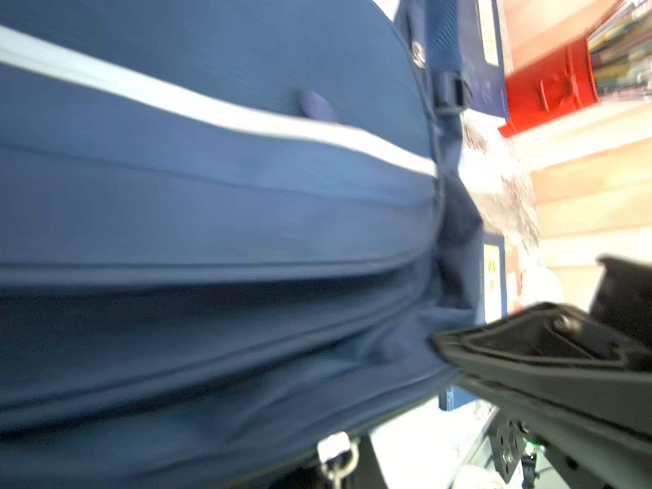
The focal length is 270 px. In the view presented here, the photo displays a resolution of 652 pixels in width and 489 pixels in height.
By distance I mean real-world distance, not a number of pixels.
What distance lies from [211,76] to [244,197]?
0.119 ft

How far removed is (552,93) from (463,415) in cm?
41.9

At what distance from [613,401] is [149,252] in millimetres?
146

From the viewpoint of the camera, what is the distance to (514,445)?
344mm

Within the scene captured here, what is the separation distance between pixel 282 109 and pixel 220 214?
4.6 centimetres

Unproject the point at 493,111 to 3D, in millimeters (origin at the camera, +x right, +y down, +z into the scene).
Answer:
(247, -182, 400)

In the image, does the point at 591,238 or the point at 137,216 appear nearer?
the point at 137,216

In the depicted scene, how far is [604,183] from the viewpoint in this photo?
20.23 inches

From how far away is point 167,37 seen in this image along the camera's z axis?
3.07 inches

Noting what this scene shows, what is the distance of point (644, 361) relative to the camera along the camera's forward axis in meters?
0.09

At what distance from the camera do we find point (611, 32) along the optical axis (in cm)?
34.5

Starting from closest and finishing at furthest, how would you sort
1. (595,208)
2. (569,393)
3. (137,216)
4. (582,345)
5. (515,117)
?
(137,216), (569,393), (582,345), (515,117), (595,208)

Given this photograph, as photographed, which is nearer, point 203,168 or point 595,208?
point 203,168

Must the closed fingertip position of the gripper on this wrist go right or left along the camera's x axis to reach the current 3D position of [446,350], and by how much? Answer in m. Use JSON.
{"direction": "right", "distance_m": 0.045}

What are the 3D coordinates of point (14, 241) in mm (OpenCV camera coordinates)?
(-59, -1, 53)

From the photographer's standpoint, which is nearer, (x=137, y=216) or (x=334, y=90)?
(x=137, y=216)

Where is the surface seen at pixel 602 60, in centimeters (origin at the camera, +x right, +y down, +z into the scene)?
(35.2, -21.9, 34.5)

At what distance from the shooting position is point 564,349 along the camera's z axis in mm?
116

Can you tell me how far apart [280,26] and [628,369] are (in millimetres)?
169

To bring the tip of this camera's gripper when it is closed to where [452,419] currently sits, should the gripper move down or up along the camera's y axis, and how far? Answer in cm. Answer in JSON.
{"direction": "down", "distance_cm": 11.9}

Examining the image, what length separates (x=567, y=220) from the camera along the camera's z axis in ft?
1.85

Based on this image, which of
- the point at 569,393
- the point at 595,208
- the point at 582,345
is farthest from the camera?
the point at 595,208

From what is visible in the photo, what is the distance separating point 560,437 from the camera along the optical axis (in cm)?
9.4

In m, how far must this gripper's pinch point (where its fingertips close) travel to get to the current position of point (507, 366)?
0.07

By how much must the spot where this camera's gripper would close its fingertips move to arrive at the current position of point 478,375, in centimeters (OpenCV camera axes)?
(5.8, -0.6, 1.1)

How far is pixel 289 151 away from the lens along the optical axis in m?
0.09

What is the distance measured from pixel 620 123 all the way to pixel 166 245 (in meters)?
0.74
